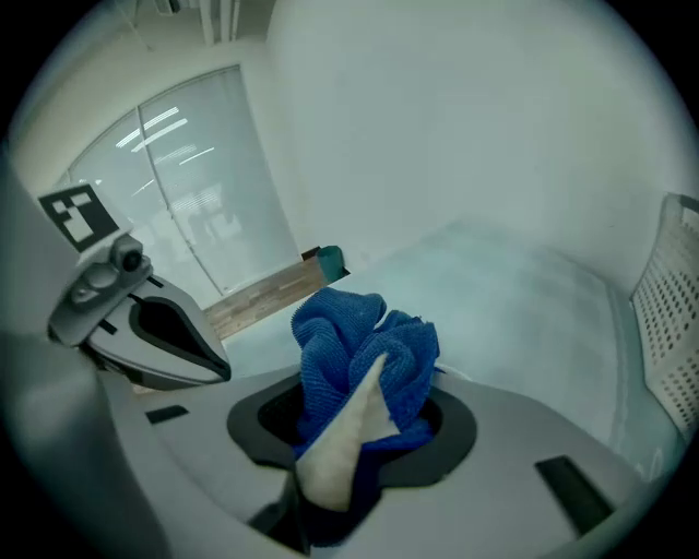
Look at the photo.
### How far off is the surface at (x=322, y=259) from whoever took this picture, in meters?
1.547 meters

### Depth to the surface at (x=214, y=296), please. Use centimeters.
171.9 centimeters

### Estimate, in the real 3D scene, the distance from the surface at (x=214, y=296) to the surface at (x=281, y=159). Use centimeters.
177.3 centimeters

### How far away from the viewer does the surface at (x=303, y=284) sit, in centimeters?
176.3 centimeters

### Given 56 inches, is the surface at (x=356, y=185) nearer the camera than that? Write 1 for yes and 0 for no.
1

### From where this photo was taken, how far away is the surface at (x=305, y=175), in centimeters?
124.6 centimeters

